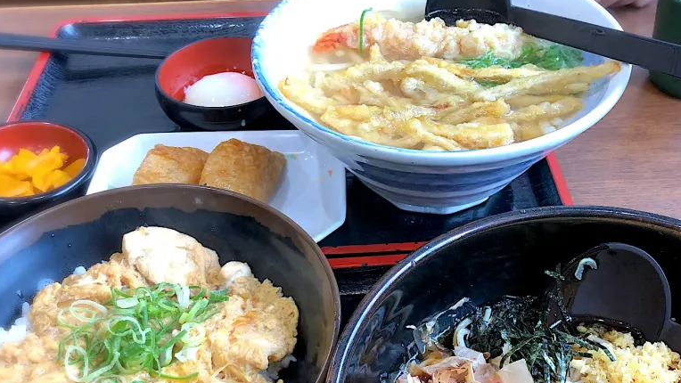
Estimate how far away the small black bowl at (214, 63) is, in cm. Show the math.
Edges: (158, 101), (267, 101)
Physical size ≈ 8.6 cm
Size in pixels = 267 - 158 = 109 px
Focal length ≈ 650 px
Depth = focal length · physical size / size in pixels = 650 · 8.6 / 109 = 51.3 cm
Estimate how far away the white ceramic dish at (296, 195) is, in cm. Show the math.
Edges: (99, 156), (346, 208)
Physical size ≈ 17.5 cm
Size in pixels = √((346 - 99)² + (208 - 156)²) = 252 px
Depth = focal length · physical size / size in pixels = 650 · 17.5 / 252 = 45.1 cm
